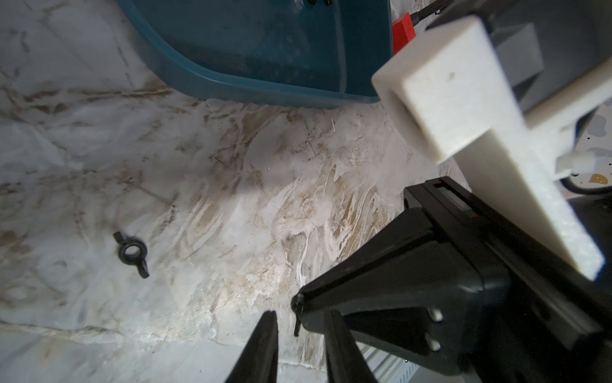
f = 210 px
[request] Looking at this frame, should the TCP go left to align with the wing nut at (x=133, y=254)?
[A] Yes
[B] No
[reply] A
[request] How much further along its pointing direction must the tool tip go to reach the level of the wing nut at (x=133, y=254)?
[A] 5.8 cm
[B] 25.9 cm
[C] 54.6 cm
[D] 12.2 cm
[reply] A
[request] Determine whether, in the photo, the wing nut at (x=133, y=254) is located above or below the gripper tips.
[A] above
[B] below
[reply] A
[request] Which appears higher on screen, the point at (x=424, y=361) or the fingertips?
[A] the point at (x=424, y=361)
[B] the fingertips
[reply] B
